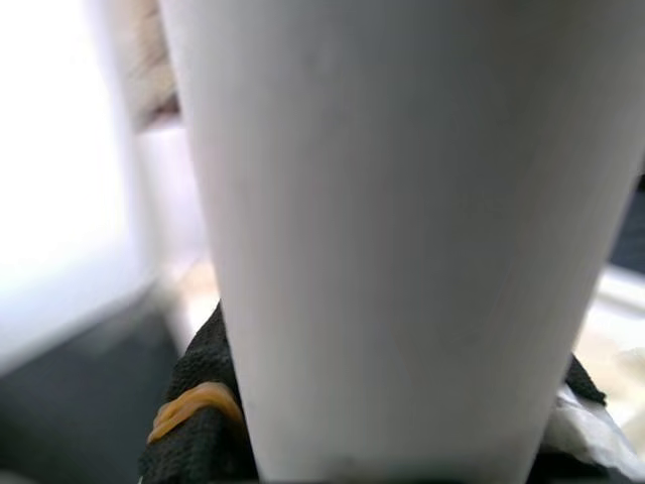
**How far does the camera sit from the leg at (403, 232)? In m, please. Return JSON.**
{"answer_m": 0.045}

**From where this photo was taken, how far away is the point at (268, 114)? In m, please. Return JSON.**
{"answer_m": 0.044}

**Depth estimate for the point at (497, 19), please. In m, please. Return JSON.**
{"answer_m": 0.036}

